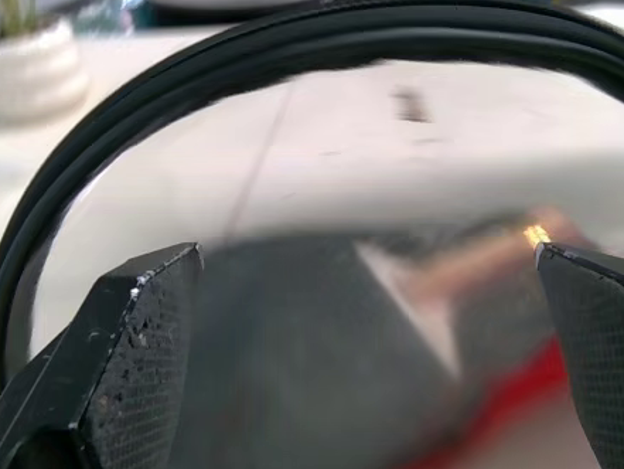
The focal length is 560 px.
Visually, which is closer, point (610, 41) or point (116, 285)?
point (116, 285)

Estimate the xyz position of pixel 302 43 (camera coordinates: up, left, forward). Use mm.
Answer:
(43, 2, 123)

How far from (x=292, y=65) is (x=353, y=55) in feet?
0.046

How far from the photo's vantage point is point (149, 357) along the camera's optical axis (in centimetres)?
7.5

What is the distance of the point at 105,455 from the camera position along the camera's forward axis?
0.063 m

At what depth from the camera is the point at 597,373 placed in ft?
0.265

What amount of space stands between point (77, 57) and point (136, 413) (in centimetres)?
55.9

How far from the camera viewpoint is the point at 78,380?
0.203ft

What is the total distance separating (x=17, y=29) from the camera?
0.519 metres

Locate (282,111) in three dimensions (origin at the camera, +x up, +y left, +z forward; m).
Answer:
(0.108, 0.026, 0.488)

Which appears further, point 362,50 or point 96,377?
point 362,50

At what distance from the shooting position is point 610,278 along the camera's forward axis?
3.04 inches

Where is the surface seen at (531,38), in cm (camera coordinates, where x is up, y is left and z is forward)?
(4.6, -5.2, 12.9)

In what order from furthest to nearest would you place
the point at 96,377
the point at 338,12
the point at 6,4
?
the point at 6,4 → the point at 338,12 → the point at 96,377

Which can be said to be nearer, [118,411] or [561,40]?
[118,411]

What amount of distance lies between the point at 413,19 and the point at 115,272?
85 millimetres

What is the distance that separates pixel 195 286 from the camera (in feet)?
0.324

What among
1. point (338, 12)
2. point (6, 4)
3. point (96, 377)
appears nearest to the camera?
point (96, 377)

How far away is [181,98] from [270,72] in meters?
0.021

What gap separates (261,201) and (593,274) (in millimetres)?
315

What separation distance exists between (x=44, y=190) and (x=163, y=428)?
8.0 cm

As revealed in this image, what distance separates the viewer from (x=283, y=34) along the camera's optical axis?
12.3cm

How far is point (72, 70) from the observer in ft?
1.770
